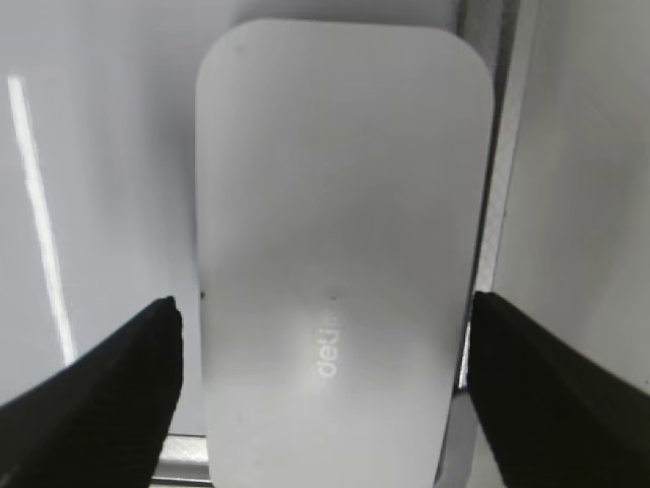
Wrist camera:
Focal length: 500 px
Input: Tell me how the hand must move, in its own frame, to be at the eraser at (340, 234).
Output: 0.2 inches to the right, 1.0 inches up, 0.0 inches forward
